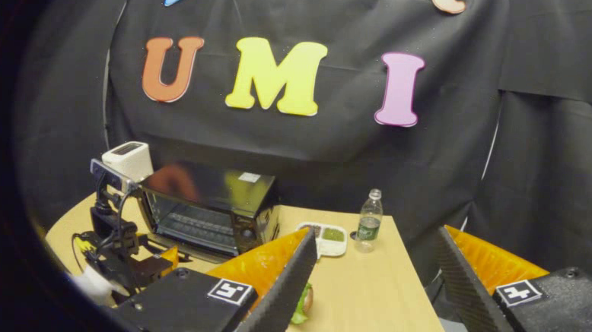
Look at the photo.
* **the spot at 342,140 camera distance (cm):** 87.6
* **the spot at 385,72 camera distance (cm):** 78.0
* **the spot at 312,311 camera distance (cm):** 46.9
